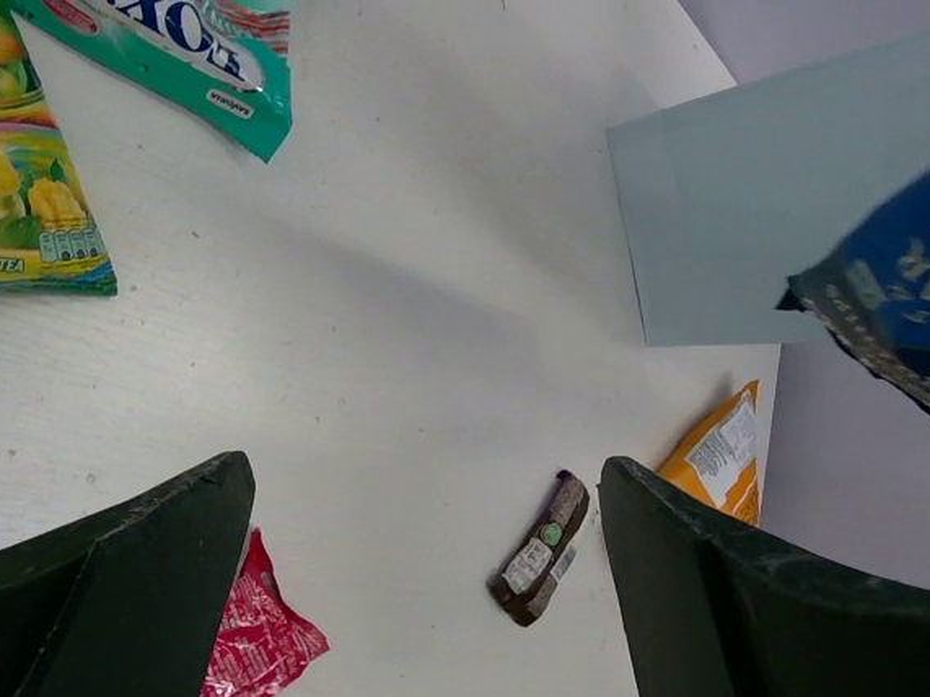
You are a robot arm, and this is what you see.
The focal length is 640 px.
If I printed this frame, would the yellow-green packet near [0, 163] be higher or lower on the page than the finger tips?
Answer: higher
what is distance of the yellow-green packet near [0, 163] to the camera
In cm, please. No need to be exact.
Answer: 24
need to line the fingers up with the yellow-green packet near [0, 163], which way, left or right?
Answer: left
